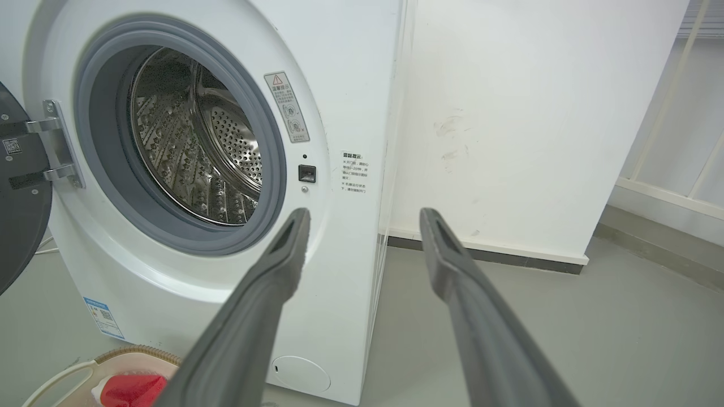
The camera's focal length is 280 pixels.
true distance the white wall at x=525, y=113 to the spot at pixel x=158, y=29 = 86.9 centimetres
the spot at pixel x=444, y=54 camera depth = 78.8 centimetres
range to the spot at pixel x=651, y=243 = 107.5 centimetres
